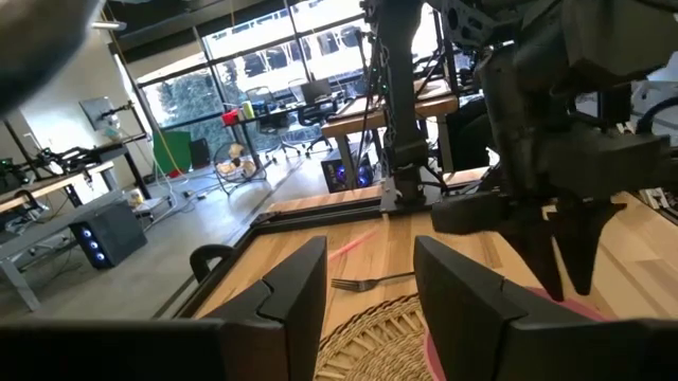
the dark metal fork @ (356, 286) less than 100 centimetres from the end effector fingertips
yes
